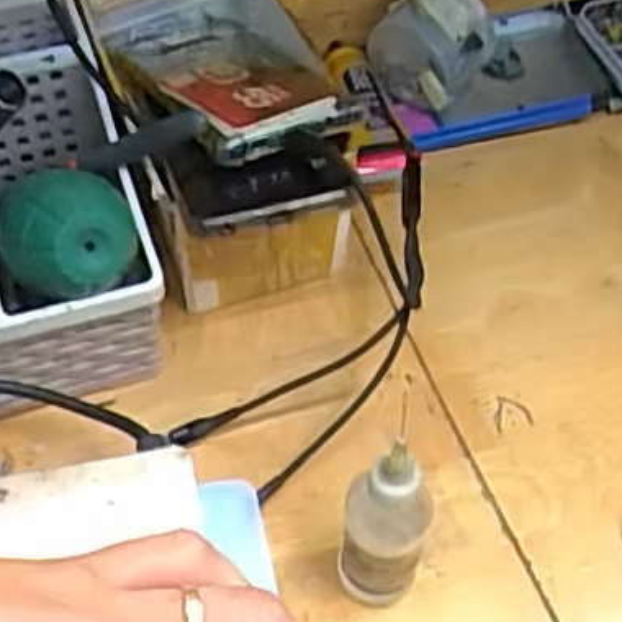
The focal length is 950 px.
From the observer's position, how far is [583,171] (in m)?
0.57

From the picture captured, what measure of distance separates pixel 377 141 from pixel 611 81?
159mm

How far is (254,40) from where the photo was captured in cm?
53.1

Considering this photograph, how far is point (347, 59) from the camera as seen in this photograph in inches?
22.75

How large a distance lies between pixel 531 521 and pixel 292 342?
151 millimetres

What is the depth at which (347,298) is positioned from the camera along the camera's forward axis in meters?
0.53

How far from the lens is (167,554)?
22.7 cm

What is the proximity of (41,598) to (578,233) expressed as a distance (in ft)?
1.35

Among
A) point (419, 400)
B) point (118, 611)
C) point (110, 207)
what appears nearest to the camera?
point (118, 611)

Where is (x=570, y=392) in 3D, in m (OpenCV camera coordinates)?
(0.131, 0.041, 0.481)

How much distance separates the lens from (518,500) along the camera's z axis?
44.7 cm

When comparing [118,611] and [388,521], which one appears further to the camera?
[388,521]

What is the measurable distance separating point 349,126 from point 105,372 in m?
0.17

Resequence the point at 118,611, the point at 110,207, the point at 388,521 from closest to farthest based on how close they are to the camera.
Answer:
the point at 118,611, the point at 388,521, the point at 110,207

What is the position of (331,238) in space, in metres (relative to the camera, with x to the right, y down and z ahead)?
(0.011, -0.038, 0.499)

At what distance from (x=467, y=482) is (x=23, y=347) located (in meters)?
0.22

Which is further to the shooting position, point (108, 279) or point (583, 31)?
point (583, 31)

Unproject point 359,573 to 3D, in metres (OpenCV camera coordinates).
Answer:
(0.020, 0.108, 0.388)

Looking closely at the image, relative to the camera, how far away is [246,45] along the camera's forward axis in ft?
1.74

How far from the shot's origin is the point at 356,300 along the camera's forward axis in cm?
53.3

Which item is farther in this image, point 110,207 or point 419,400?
point 419,400

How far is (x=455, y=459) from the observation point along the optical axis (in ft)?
1.49

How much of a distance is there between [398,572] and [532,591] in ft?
0.24
